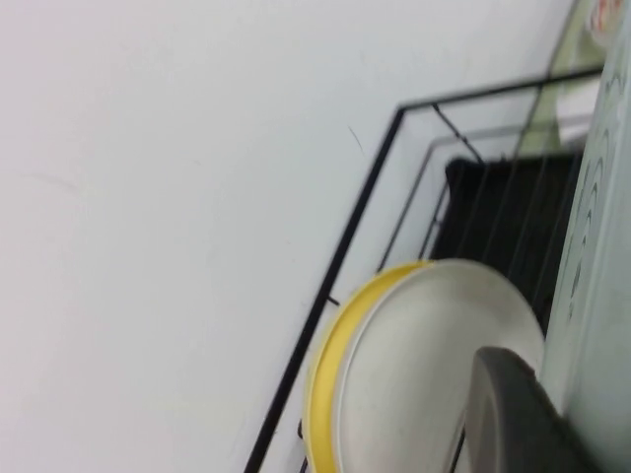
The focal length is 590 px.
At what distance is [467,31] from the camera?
59.1cm

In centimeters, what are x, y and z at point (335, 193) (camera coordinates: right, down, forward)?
(2.1, -4.5, 52.3)

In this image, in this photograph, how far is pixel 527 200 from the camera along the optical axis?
57.1cm

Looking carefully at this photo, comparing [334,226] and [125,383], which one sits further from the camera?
[334,226]

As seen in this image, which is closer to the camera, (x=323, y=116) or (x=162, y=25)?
(x=162, y=25)

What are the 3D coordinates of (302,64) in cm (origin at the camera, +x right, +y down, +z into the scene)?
(-0.8, -14.9, 49.4)

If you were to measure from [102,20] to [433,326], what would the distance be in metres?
0.310

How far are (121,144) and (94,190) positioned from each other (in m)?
0.038

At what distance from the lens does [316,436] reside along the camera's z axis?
381 mm

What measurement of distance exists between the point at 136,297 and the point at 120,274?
0.020 metres

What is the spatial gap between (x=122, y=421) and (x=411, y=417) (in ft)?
0.659

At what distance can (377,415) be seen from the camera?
39.7 cm

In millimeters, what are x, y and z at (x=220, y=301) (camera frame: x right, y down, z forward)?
(-71, 44, 461)

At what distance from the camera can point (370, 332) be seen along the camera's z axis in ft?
1.297

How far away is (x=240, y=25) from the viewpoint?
1.513 ft

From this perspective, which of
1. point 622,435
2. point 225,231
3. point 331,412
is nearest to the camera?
point 622,435

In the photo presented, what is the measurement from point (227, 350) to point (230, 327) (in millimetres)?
18

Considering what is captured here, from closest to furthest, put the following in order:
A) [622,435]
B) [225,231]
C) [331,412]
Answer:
[622,435]
[331,412]
[225,231]

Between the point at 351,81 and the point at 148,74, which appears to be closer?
the point at 148,74

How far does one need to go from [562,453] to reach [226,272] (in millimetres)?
399

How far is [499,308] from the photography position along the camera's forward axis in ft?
1.416

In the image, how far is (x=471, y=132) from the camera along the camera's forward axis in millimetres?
584

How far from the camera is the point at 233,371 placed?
0.469 meters
